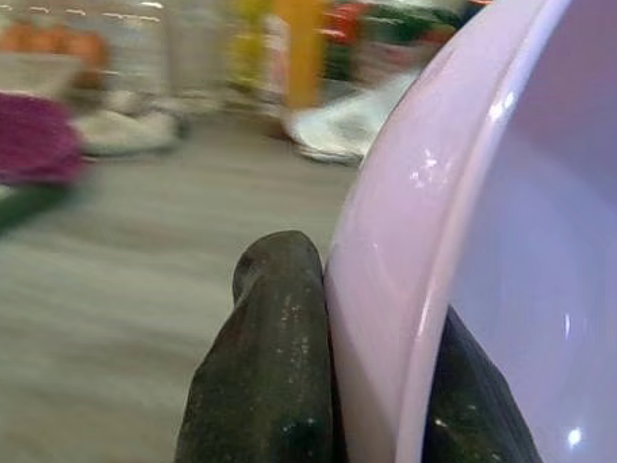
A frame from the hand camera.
How far into the scene is the spot at (49, 251), counting from the camera?
[A] 576 millimetres
[B] 195 millimetres
[C] 114 millimetres
[D] 336 millimetres
Answer: D
From where this photo was taken, how far away is the spot at (575, 298)?
[A] 19 millimetres
[B] 141 millimetres
[C] 73 millimetres
[D] 37 millimetres
Answer: B
The spot at (126, 420) — depth?
[A] 227 millimetres
[B] 126 millimetres
Answer: A
